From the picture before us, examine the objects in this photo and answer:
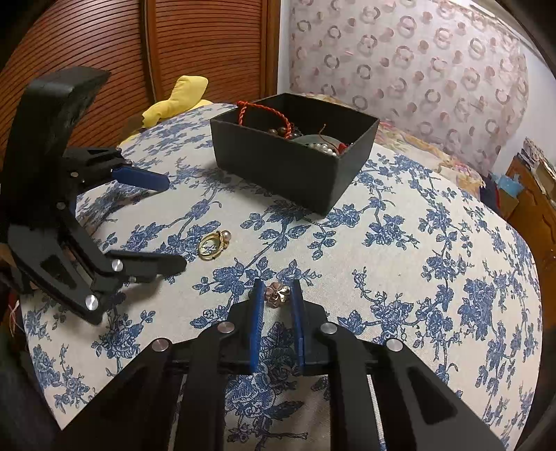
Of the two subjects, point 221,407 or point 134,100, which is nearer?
point 221,407

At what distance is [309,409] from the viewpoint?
8.4cm

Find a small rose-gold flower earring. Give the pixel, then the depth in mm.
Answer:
[277,291], 125 mm

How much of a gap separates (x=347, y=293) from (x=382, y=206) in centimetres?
9.9

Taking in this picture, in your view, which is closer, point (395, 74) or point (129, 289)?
point (129, 289)

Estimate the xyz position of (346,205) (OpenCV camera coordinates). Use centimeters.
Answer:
(6.1, -2.5, 18.1)

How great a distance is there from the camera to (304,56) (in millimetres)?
1555

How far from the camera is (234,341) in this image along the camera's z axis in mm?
73

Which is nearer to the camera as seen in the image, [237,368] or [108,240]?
[237,368]

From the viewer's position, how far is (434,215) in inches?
7.00

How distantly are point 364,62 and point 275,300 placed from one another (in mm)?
2106

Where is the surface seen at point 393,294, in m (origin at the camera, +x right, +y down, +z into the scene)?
(0.080, 0.042, 0.127)

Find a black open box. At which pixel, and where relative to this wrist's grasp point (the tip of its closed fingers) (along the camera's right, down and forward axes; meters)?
[285,167], offset (0.006, -0.088, 0.030)

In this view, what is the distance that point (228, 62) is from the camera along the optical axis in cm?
80.6

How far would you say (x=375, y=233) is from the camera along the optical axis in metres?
0.161

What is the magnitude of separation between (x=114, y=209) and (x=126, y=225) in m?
0.040

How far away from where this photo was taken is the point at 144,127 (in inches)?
18.76

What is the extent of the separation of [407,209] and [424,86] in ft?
6.281

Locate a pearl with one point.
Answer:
[212,245]

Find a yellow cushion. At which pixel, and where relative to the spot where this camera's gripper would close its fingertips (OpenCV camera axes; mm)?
[174,101], offset (-303, -428, 360)

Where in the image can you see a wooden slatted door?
(104, 42)

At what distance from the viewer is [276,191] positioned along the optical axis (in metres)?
0.185
